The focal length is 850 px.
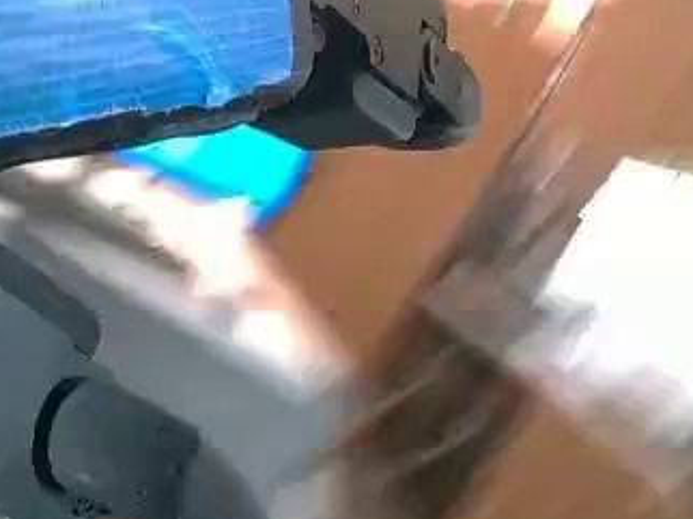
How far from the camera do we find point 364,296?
11.968 feet

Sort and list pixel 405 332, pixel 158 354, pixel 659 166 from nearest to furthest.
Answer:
pixel 158 354
pixel 659 166
pixel 405 332

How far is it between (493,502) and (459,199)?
136.4cm

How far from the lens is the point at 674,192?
2.697 m

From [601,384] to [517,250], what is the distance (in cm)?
85.1

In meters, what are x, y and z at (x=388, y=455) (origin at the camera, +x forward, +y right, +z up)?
(3.252, 0.158, -0.748)

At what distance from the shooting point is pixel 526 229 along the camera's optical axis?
3.374 metres

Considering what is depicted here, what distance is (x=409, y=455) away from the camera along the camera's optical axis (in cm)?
316.2

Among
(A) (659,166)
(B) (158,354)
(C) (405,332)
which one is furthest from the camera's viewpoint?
(C) (405,332)

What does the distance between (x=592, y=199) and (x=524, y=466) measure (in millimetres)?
998

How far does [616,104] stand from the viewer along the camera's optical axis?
10.392 ft

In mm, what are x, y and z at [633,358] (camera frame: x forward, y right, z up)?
(2599, 865, -298)

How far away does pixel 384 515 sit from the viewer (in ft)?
10.054

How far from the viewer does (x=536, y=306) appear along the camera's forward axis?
10.190 feet

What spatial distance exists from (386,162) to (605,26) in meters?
1.045

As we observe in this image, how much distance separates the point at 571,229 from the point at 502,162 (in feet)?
1.785

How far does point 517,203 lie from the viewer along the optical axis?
3482mm

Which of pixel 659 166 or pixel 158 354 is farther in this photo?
pixel 659 166

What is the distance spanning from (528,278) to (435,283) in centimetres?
50.0

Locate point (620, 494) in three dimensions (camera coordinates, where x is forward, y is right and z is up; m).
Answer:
(2.388, 0.759, -0.651)

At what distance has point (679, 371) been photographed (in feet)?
7.957

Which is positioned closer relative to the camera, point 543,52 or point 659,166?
point 659,166
